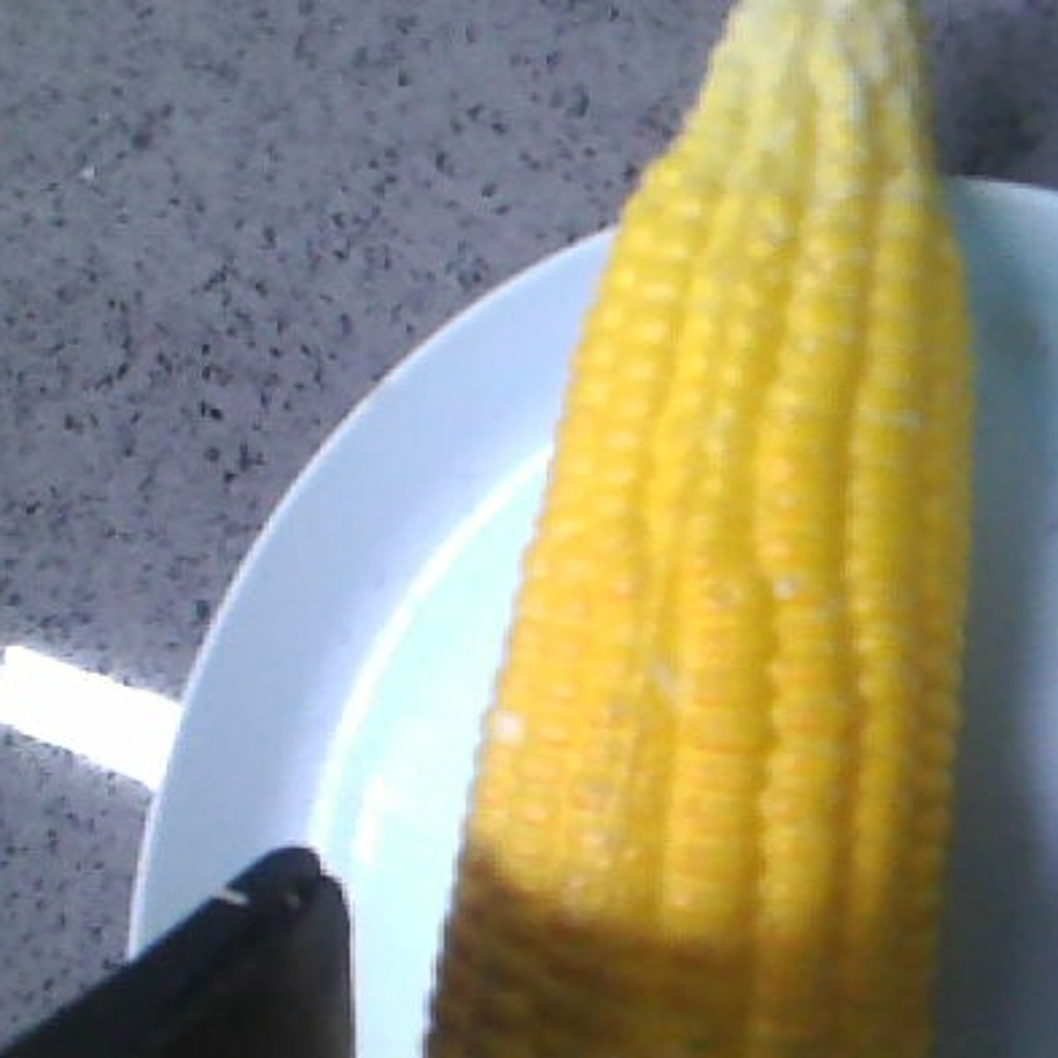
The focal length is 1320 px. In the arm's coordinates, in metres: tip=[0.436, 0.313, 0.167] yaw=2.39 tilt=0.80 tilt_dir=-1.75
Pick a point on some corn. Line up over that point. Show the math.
Corn: pixel (679, 1040)
Where the gripper would land: (755, 935)
Offset right in the image ≈ -0.005 m
Offset up in the image ≈ -0.008 m
Image right, in the arm's axes = (cos(yaw), sin(yaw)) = (cos(2.39), sin(2.39)) = (-0.731, 0.683)
Image up, in the arm's axes = (-sin(yaw), cos(yaw)) = (-0.683, -0.731)
Move = offset right * image right + offset up * image up = -0.005 * (-0.731, 0.683) + (-0.008) * (-0.683, -0.731) = (0.009, 0.002) m
Target = tip + move = (0.436, 0.313) + (0.009, 0.002) = (0.445, 0.315) m
Length of the move = sqrt(0.009^2 + 0.002^2) = 0.009 m
Lined up before moving (within 0.02 m)? 0.009 < 0.02, so yes
